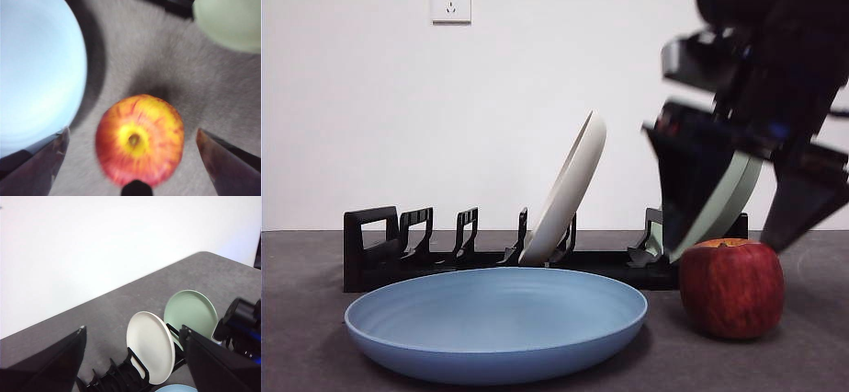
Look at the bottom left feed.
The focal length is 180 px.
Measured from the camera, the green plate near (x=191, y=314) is 23.9 inches away.
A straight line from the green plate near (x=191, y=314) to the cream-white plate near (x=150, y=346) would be 7.0 inches long.
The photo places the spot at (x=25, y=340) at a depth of 30.0 inches.
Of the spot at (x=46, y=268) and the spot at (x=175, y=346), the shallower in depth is the spot at (x=175, y=346).
